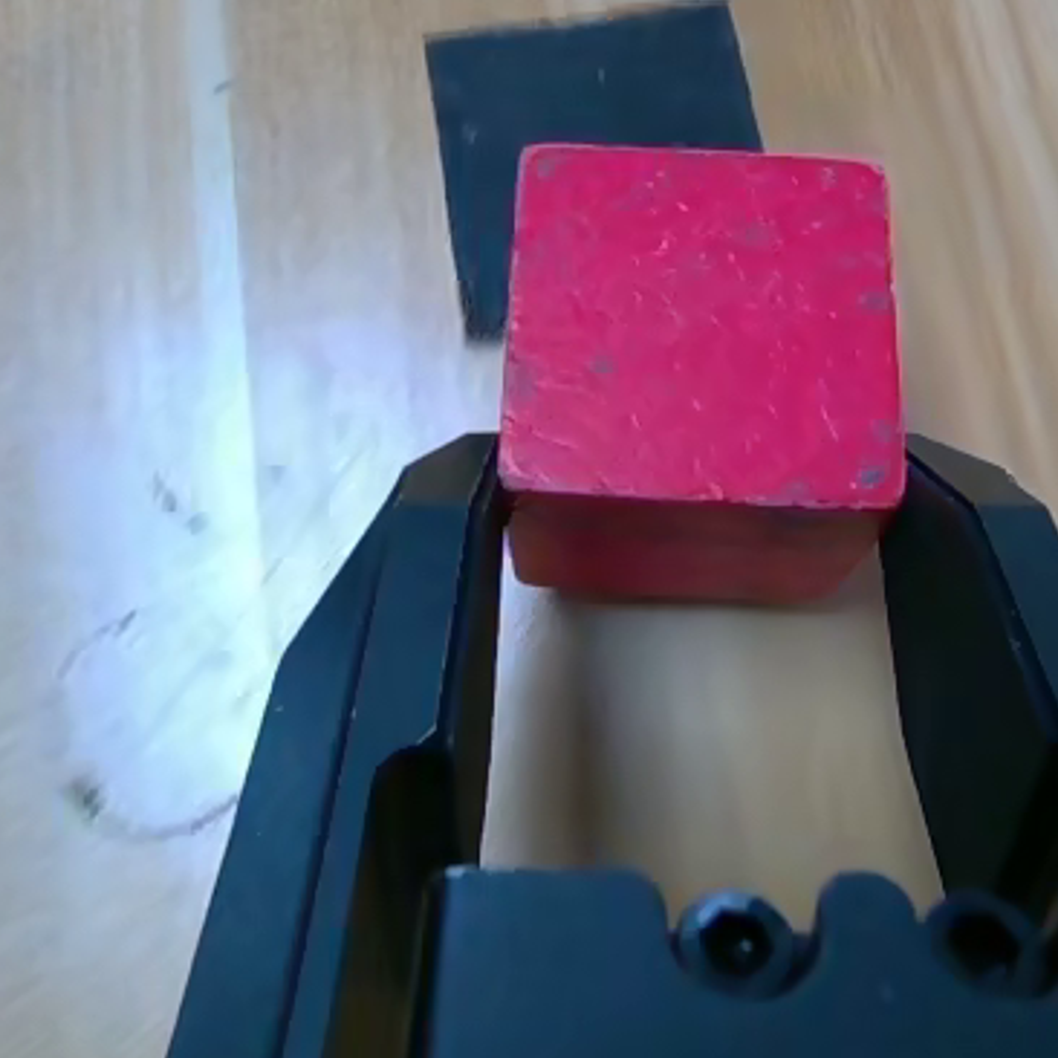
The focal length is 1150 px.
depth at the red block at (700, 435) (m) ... 0.111
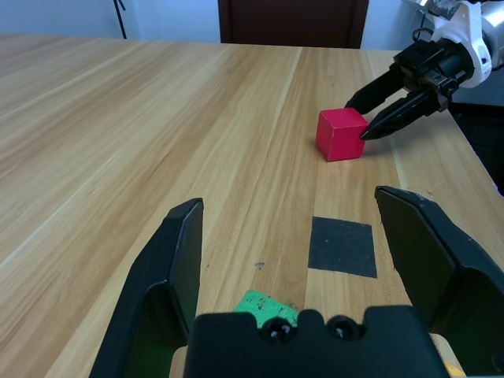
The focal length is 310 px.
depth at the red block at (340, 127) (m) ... 0.310
